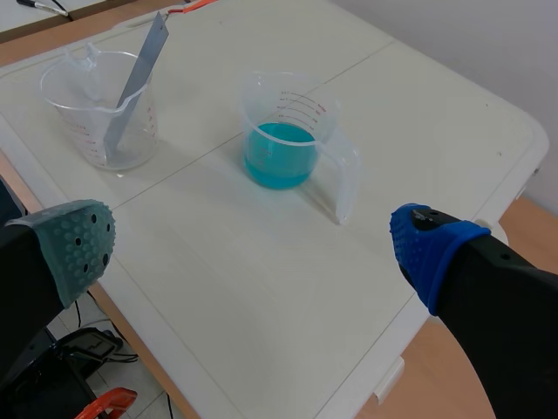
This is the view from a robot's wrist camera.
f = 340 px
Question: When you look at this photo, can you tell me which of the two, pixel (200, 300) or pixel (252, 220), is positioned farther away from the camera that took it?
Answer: pixel (252, 220)

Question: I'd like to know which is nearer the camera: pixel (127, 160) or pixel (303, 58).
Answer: pixel (127, 160)

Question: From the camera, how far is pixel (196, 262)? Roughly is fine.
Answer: approximately 32 cm

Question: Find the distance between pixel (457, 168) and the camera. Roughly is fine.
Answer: approximately 43 cm

